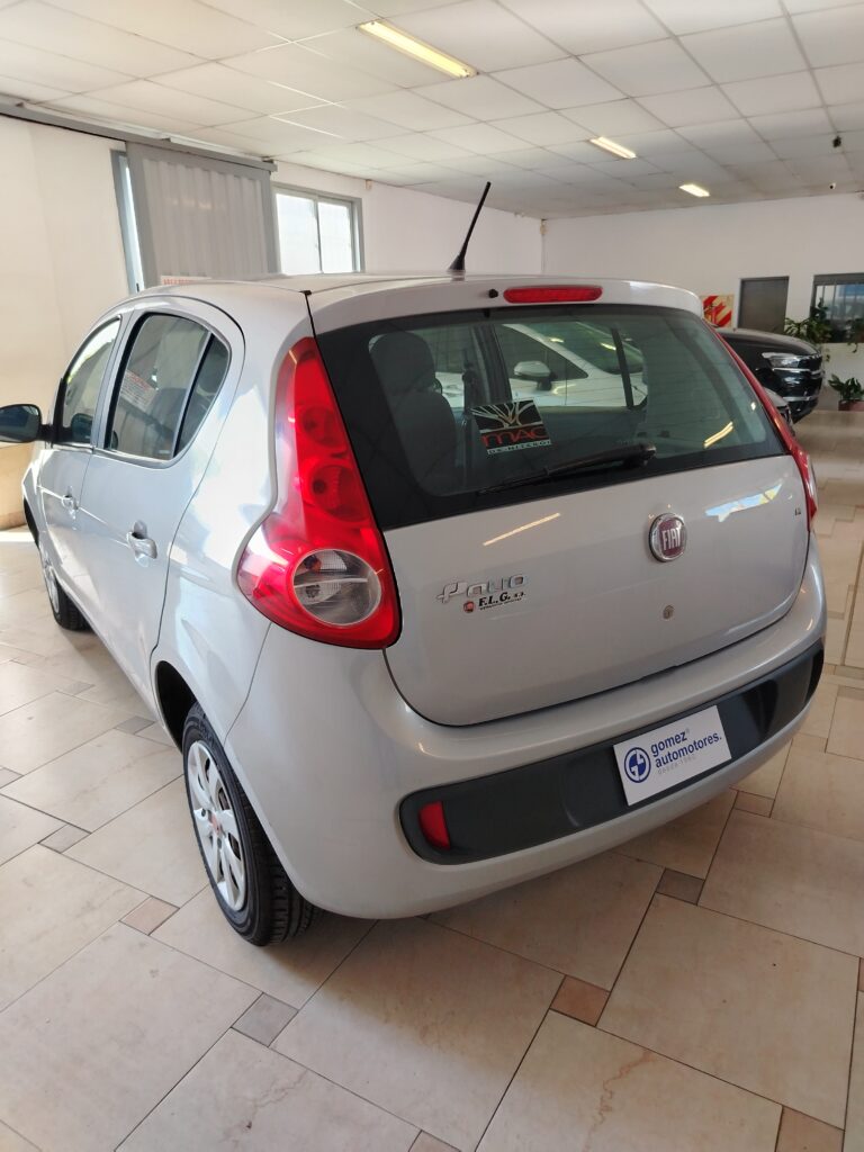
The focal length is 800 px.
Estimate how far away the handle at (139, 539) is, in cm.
181.2
